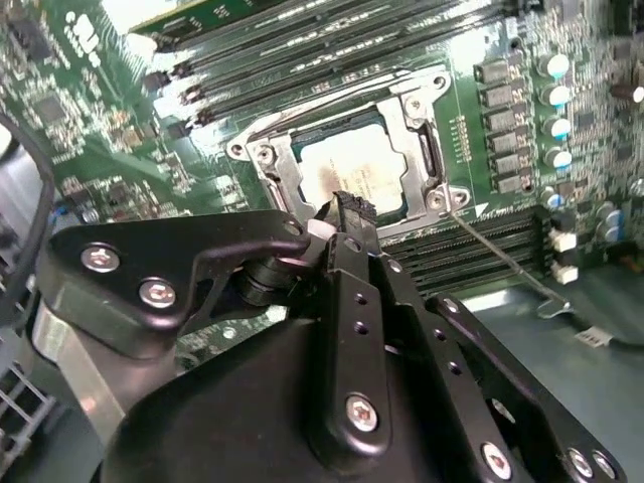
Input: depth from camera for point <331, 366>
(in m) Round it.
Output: 0.07 m
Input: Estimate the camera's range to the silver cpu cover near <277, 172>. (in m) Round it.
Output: 0.19 m
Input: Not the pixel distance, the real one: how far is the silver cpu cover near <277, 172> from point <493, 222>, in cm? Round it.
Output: 11 cm
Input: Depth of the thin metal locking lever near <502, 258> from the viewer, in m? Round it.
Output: 0.21 m
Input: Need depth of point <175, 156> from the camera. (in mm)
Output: 189 mm
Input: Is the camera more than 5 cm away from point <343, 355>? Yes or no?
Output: yes
